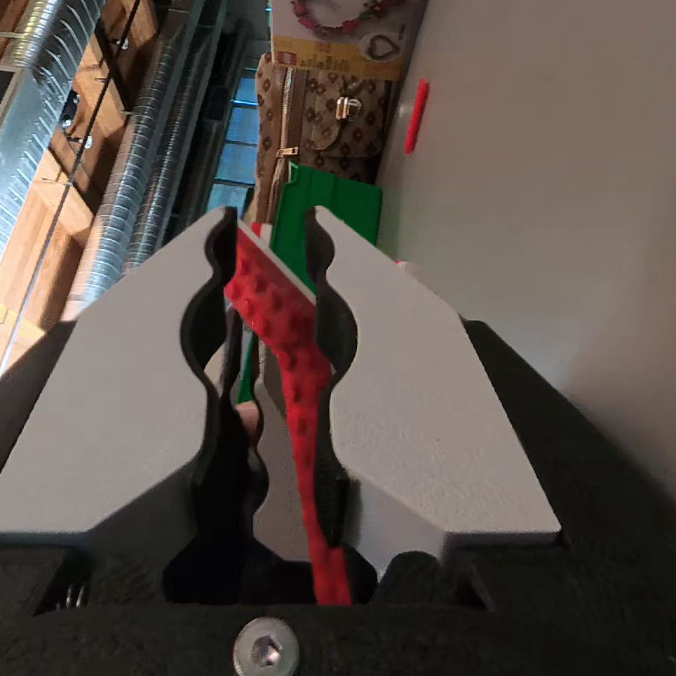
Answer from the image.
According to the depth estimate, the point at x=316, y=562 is 15.4cm from the camera.
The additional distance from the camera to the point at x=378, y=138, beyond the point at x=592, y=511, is 62.8cm.
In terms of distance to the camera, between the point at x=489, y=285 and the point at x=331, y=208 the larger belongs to the point at x=331, y=208.
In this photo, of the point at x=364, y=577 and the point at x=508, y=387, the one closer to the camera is the point at x=508, y=387.
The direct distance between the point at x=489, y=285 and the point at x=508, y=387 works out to 9.0cm.
